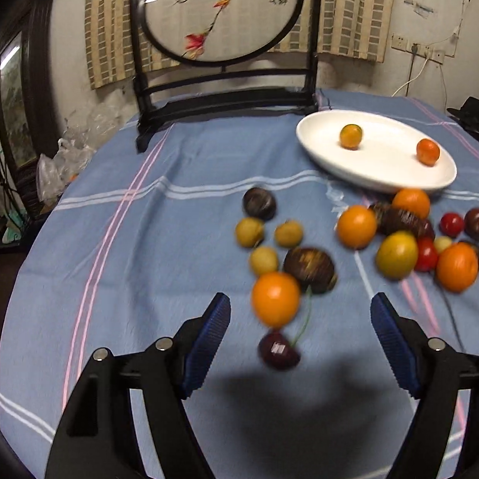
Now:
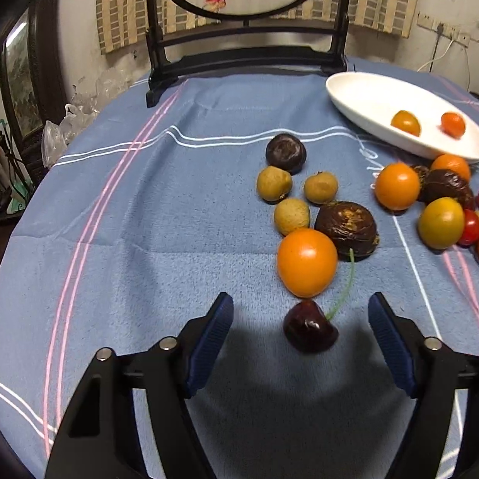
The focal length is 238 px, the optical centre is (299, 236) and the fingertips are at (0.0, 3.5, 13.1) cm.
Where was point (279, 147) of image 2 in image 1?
[253, 200]
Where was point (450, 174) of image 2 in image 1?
[403, 212]
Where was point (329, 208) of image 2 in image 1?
[294, 254]
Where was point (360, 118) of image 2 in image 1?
[326, 163]
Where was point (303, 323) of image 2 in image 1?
[270, 349]
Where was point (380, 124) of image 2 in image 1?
[344, 167]
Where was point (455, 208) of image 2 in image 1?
[409, 241]
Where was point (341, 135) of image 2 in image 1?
[309, 180]
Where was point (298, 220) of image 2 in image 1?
[268, 266]
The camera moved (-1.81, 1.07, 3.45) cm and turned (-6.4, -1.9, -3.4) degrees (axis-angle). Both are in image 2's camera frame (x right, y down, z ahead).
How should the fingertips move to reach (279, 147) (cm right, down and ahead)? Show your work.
In image 1: (253, 200)
Lens distortion: too large to triangulate
Depth ≈ 19.5 cm
Right of the camera ≈ -1.7 cm
Down from the camera ≈ -7.7 cm
From the fingertips = (right, down, depth) - fingertips = (-1.7, -7.7, 19.5) - (0.0, 3.5, 13.1) = (-1.7, -11.2, 6.4) cm
Between the fingers? no
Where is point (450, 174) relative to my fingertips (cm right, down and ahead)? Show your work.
In image 1: (403, 212)
Lens distortion: too large to triangulate
Depth ≈ 15.6 cm
Right of the camera ≈ 11.9 cm
Down from the camera ≈ -4.8 cm
From the fingertips = (right, down, depth) - fingertips = (11.9, -4.8, 15.6) - (0.0, 3.5, 13.1) = (11.9, -8.3, 2.5) cm
Between the fingers? no
